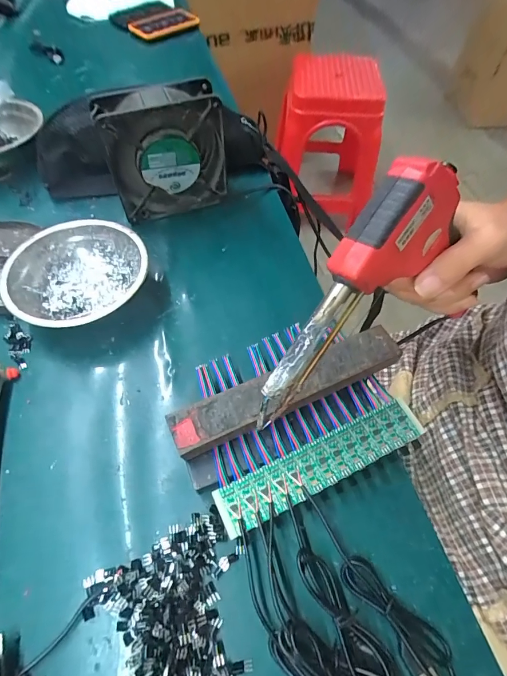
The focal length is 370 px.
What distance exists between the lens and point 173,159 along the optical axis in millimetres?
374

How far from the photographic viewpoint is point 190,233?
1.399 ft

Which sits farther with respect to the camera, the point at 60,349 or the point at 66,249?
the point at 66,249

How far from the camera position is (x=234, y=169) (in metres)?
0.465

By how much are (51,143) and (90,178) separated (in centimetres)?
4.9

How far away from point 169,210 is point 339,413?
29.5 cm

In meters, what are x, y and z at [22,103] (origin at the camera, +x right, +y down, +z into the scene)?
(-0.294, -0.298, 0.471)

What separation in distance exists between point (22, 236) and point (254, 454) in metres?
0.338

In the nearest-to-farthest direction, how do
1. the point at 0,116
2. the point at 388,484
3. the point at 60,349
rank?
the point at 388,484 → the point at 60,349 → the point at 0,116

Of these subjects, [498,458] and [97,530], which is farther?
[498,458]

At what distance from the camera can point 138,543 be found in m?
0.256

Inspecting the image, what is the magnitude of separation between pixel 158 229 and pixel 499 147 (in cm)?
196.9

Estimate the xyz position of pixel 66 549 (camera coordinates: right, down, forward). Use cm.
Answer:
(-12.8, 14.5, 25.4)

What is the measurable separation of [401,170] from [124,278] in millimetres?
270

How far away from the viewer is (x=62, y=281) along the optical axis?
0.374m

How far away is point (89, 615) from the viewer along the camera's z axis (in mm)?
233

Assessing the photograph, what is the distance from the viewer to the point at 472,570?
1.019 feet

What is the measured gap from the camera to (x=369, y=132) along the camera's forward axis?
46.67 inches

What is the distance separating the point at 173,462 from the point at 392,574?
173 mm

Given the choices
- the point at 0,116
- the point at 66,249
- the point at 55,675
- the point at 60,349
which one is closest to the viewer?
the point at 55,675

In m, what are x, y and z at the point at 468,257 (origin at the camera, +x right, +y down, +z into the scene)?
(0.137, -0.051, 0.236)

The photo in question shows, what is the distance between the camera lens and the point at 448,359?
0.358m

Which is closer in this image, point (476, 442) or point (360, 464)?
point (360, 464)
